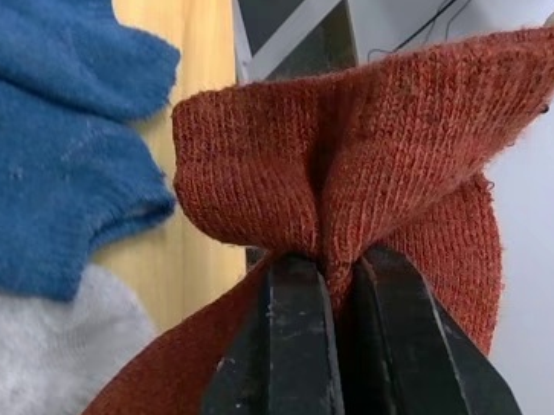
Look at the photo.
Prompt: Point (x=55, y=57) is further than point (x=495, y=283) by how much?
Response: 15.9 centimetres

Prompt: Point (x=0, y=257) is further than the rust red sock at (x=403, y=157) by how much?
Response: 12.3 centimetres

Prompt: Point (x=197, y=275) is further than point (x=0, y=244) by how much?
Response: 5.9 centimetres

Prompt: What's the spatial distance between the rust red sock at (x=403, y=157) and point (x=55, y=57)?
Response: 21.8 centimetres

Prompt: So how far away from us is point (x=359, y=89) in this picture?
Response: 9.5 centimetres

Prompt: Give me the range from the camera to point (x=188, y=136).
Response: 10.7 centimetres

Prompt: Let me check the distance from point (x=359, y=89) to point (x=0, y=244).
Response: 16.7 centimetres

Prompt: how far is it point (x=197, y=275) to point (x=0, y=257)
Response: 8.8 centimetres

